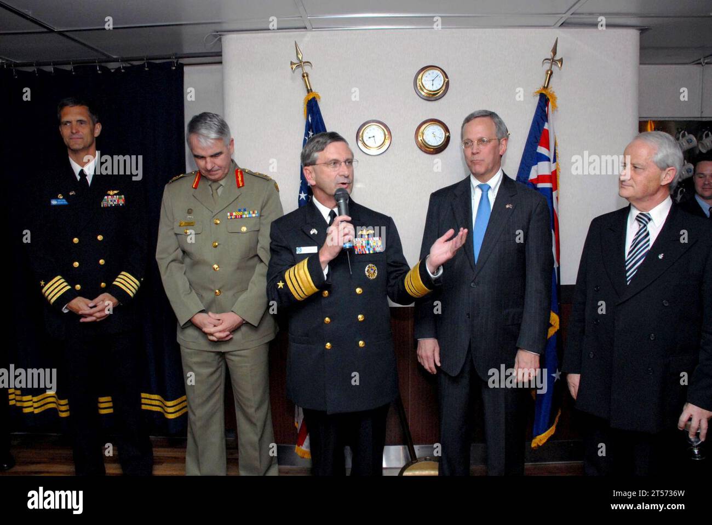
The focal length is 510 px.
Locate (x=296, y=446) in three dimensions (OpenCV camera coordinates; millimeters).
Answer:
(-357, 1107, 3041)

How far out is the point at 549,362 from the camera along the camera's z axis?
116 inches

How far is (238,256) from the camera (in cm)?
253

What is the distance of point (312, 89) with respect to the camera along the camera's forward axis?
3154 millimetres

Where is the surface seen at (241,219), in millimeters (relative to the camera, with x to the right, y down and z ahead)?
(-574, -216, 2547)

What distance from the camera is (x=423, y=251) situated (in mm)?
2330

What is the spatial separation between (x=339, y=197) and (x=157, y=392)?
2.30 metres

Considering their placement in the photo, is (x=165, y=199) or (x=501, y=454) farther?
(x=165, y=199)

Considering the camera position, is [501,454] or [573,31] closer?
[501,454]

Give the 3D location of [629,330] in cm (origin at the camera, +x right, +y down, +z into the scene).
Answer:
(108, 27, 201)

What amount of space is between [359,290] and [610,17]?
2320mm

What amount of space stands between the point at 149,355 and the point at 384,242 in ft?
6.91

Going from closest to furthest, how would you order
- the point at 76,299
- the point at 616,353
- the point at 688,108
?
the point at 616,353 → the point at 76,299 → the point at 688,108

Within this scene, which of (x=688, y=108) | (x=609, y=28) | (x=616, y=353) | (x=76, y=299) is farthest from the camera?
(x=688, y=108)

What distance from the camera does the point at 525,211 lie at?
2.21m

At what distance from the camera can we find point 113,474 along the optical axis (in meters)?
2.98

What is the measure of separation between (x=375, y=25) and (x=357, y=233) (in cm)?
156

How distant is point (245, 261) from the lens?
2.55m

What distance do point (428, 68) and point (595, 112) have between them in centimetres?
110

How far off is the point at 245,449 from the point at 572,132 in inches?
107

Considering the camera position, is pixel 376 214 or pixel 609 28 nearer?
pixel 376 214

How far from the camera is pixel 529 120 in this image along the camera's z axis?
124 inches

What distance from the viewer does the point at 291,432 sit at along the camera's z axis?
3.22 m
